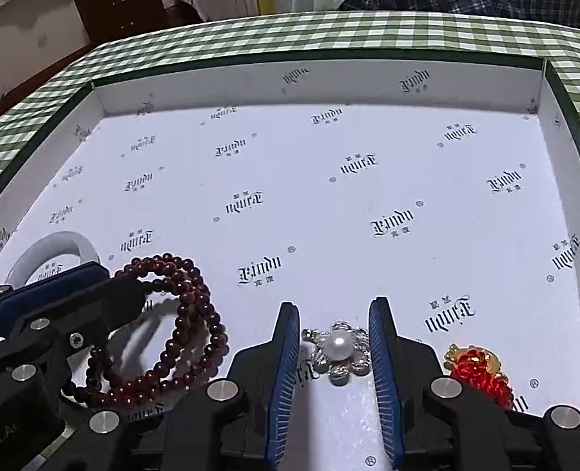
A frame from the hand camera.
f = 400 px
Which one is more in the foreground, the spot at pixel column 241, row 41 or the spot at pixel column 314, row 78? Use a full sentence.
In the comparison between the spot at pixel column 241, row 41 and the spot at pixel column 314, row 78, the closer to the camera is the spot at pixel column 314, row 78.
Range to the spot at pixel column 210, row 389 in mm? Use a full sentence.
The z-distance from the camera to the spot at pixel column 210, row 389 is 80 mm.
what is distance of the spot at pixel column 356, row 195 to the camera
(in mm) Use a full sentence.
Along the camera's viewing axis, the spot at pixel column 356, row 195 is 178 mm out.
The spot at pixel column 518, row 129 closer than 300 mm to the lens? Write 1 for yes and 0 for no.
1
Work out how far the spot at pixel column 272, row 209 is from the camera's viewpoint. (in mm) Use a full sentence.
The distance between the lens and the spot at pixel column 272, row 209 is 184 mm.
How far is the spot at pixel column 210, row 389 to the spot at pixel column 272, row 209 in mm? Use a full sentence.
The spot at pixel column 210, row 389 and the spot at pixel column 272, row 209 are 113 mm apart.
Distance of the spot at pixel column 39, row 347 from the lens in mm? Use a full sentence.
Seen from the camera, the spot at pixel column 39, row 347 lies at a depth of 93 mm.
